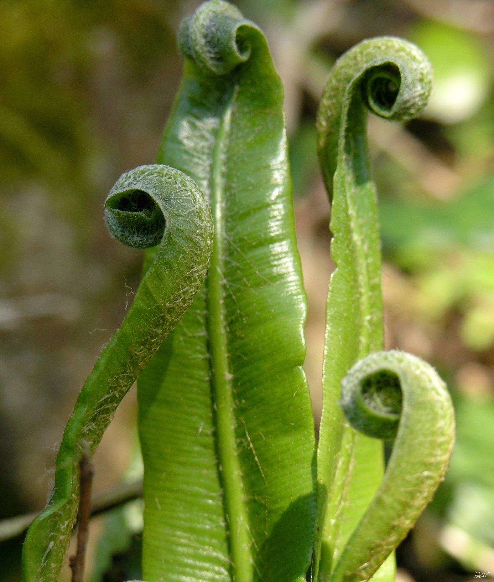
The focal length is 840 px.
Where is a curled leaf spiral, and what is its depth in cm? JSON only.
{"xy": [372, 89], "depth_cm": 14.1}
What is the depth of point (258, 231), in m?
0.143
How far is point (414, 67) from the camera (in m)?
0.136
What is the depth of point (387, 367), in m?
0.124
